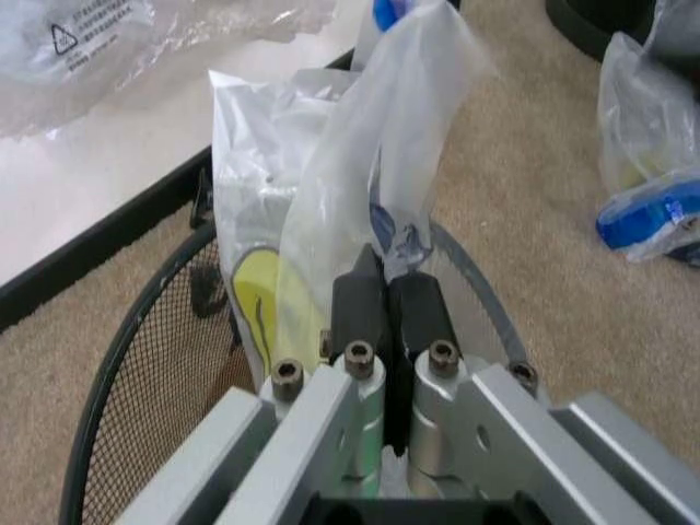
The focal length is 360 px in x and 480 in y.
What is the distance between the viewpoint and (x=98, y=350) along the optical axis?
0.52 m

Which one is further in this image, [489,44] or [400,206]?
[489,44]

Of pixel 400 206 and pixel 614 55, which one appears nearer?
pixel 400 206

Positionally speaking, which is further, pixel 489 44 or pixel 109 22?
pixel 489 44

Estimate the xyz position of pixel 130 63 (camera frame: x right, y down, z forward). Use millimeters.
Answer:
(-248, -171, 406)

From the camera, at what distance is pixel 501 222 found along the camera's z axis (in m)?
0.51

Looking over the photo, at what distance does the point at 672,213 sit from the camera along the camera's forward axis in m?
0.42

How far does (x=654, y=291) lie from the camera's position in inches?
18.46

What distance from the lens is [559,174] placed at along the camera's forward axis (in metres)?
0.53

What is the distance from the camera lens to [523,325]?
1.491 ft

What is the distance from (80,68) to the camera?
1.226 ft

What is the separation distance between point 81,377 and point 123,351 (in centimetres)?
36.9

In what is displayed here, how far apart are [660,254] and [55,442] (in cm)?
83.5

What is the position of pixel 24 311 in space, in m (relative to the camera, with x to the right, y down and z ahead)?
(-0.486, 0.054, 0.533)

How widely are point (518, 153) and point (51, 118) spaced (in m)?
0.60

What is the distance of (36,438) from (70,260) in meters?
0.19

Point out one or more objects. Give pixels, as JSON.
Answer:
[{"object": "bag", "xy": [328, 209]}]

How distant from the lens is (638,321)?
454mm
